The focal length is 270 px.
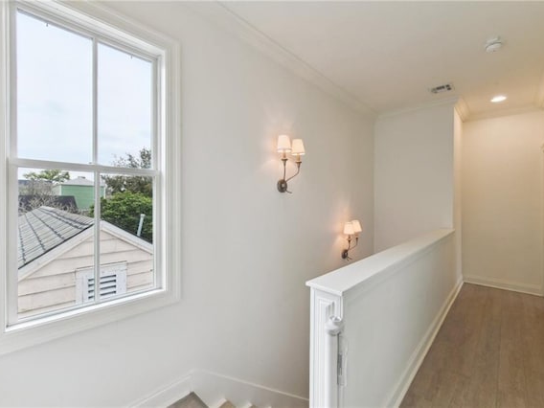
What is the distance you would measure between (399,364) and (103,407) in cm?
188

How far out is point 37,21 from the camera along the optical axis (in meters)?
1.33

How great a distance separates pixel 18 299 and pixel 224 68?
6.08 ft

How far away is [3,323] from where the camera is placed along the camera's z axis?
3.89 ft

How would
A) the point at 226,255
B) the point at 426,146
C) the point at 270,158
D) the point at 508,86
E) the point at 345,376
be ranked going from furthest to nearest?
the point at 426,146 → the point at 508,86 → the point at 270,158 → the point at 226,255 → the point at 345,376

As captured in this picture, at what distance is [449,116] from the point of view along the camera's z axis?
3606 mm

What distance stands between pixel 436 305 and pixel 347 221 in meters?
1.37

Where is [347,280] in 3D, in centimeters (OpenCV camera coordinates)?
(38, 39, 135)

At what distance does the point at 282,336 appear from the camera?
254 centimetres

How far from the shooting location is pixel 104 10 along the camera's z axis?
4.73ft

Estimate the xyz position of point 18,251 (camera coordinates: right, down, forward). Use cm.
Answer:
(-117, 22, 128)

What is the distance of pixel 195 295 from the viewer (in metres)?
1.85

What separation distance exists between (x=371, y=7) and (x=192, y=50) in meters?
1.29

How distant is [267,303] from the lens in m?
2.40

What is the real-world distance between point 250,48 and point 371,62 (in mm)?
1254

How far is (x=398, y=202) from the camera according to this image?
13.4 ft

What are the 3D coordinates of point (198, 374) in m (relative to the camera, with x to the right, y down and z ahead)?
(-0.49, 1.16, 1.83)

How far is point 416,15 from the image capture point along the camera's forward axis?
1957 millimetres

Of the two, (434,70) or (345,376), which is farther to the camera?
(434,70)

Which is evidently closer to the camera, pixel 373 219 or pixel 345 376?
pixel 345 376

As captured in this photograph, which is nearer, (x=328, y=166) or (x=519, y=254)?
(x=328, y=166)

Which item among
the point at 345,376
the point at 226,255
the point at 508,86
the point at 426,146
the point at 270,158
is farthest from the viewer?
the point at 426,146

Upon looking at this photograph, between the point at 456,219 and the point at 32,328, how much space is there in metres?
4.62
